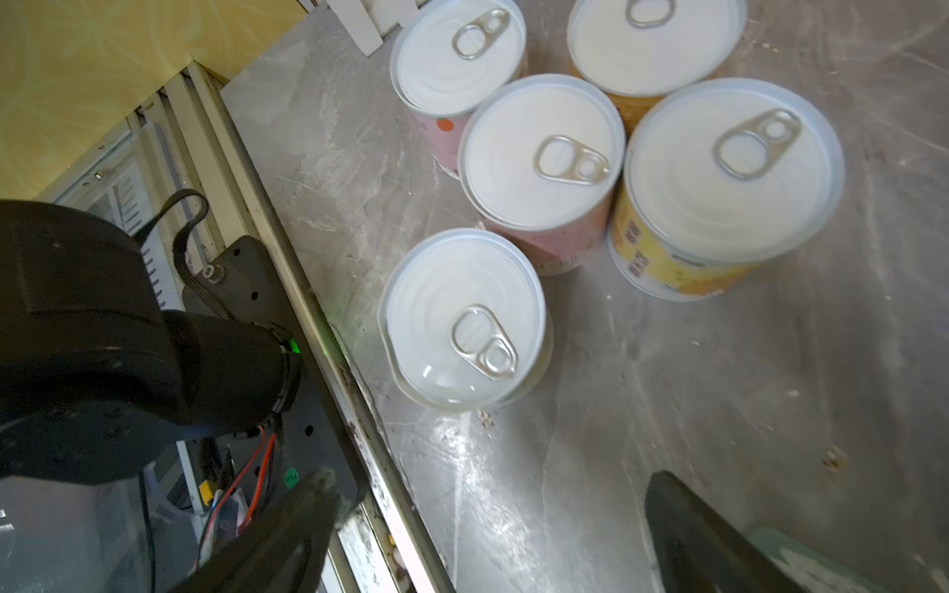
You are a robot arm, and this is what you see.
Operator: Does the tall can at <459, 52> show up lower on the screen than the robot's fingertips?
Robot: no
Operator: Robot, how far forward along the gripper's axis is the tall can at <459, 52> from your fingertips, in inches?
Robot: 5.9 inches
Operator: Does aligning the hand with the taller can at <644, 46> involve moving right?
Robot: yes
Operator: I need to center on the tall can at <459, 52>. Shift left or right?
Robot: left
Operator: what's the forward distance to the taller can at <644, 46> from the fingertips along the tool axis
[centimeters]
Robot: 12.4 centimeters
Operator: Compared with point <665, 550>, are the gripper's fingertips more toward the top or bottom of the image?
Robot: top
